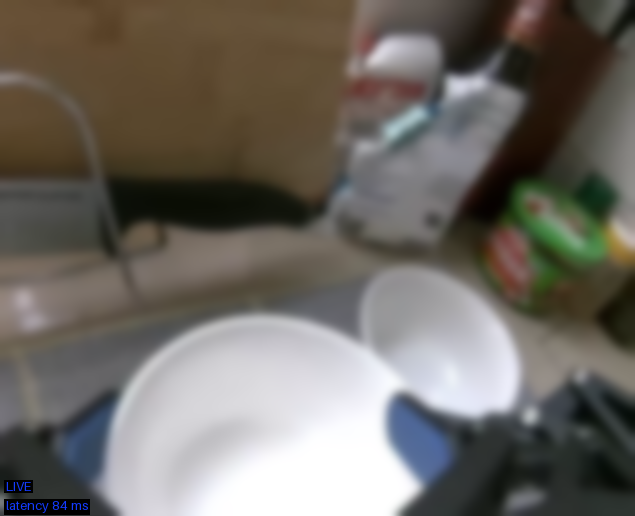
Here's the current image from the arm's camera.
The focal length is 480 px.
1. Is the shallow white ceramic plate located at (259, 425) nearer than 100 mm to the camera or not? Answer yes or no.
No.
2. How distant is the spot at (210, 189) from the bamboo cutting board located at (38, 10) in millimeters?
129 mm.
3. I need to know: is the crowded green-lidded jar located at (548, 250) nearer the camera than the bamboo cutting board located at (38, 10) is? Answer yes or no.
No.
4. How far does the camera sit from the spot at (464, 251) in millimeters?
437 mm.
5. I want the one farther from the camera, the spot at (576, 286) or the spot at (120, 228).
The spot at (576, 286).
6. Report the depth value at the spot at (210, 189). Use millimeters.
251 mm.
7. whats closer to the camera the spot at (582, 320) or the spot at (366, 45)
The spot at (366, 45).
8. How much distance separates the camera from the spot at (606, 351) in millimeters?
422 mm.
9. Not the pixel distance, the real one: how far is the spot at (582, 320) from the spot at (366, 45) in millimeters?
331 mm.
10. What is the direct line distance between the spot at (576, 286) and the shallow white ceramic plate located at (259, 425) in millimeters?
373 mm.
